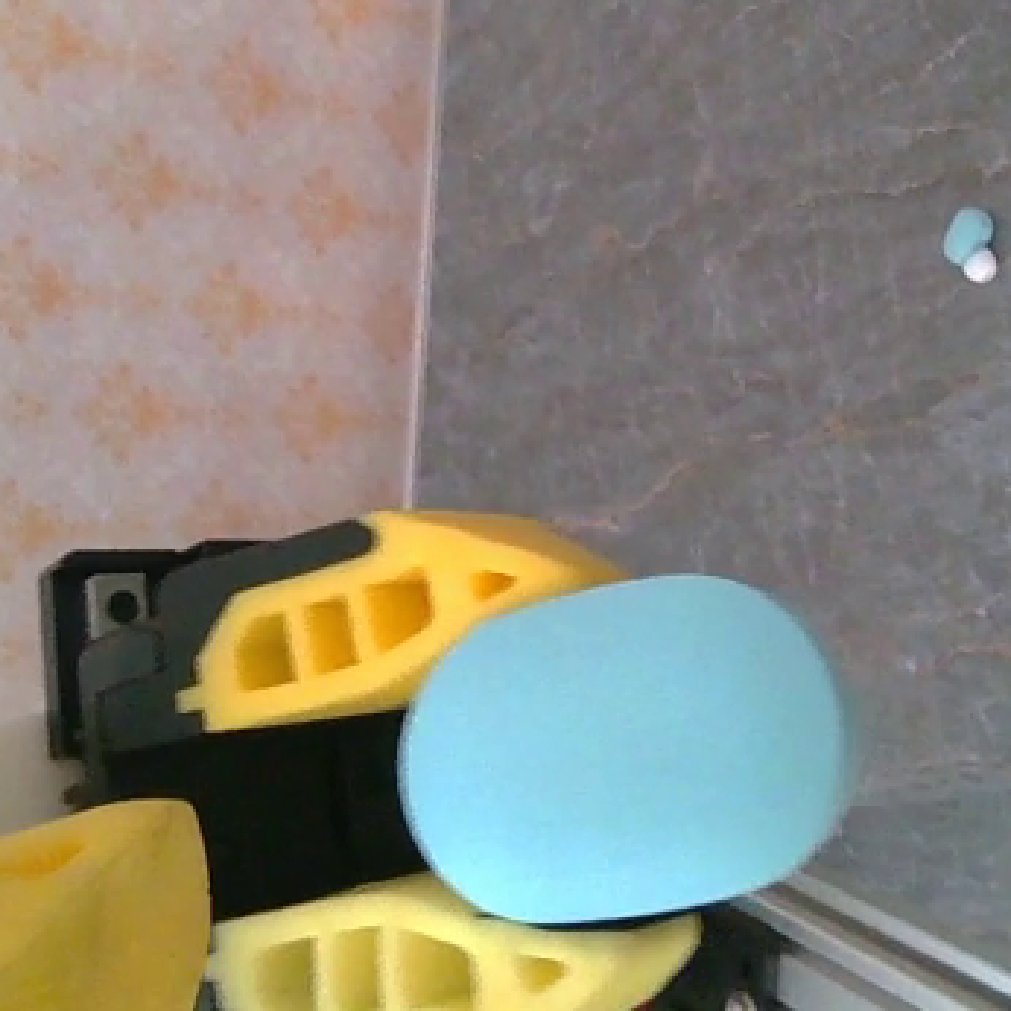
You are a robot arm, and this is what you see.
Question: How far should the jaws open to grab the pale mint oval case at pixel x=623, y=752 (cm)? Just the number.
Answer: 3.8

Question: The pale mint oval case at pixel x=623, y=752 — how long is it (cm)? Just the number.
Answer: 5.6

